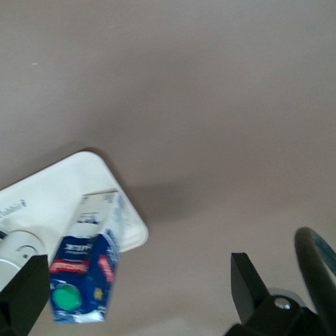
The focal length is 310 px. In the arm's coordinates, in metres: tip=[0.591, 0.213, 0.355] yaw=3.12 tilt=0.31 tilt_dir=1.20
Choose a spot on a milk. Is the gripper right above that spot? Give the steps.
Milk: at (85, 273)
Spot straight below the gripper: (175, 95)
Offset right in the picture: about -0.103 m
Offset up in the picture: about -0.190 m
Picture right, in the arm's axes = (cos(yaw), sin(yaw)) = (cos(3.12), sin(3.12)) = (-1.000, 0.022)
Picture up, in the arm's axes = (-sin(yaw), cos(yaw)) = (-0.022, -1.000)
Move = offset right * picture right + offset up * picture up = -0.103 * (-1.000, 0.022) + (-0.190) * (-0.022, -1.000) = (0.107, 0.188) m
Target = tip + move = (0.591, 0.213) + (0.107, 0.188) = (0.698, 0.401) m
Distance to move = sqrt(0.107^2 + 0.188^2) = 0.216 m
Lined up (within 0.02 m)? 0.216 >= 0.02, so no
